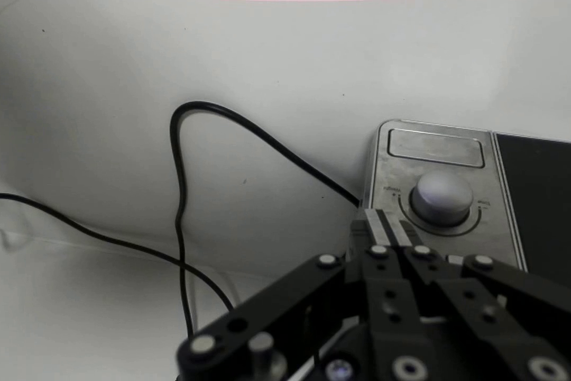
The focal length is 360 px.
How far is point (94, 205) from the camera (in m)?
0.456
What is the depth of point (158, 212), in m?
0.438
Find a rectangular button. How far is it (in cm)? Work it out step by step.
Position in the image: (413, 144)
Edges: (389, 141), (481, 154)
Apparent size = √((481 - 389)² + (154 - 141)²) = 93 px
Physical size ≈ 5.9 cm
Depth = focal length · physical size / apparent size = 360 · 5.9 / 93 = 22.8 cm
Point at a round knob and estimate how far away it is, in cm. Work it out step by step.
Position in the image: (441, 197)
Edges: (414, 188), (469, 208)
Apparent size = √((469 - 414)² + (208 - 188)²) = 59 px
Physical size ≈ 3.0 cm
Depth = focal length · physical size / apparent size = 360 · 3.0 / 59 = 18.3 cm
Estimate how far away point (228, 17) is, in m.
0.240
